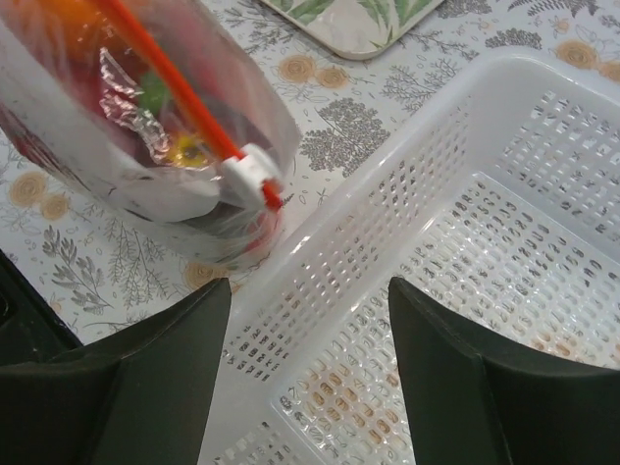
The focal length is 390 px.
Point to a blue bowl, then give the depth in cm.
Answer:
no blue bowl visible
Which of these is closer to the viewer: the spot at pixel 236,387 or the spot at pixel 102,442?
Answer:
spot at pixel 102,442
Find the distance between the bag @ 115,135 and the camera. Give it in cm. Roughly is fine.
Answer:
14
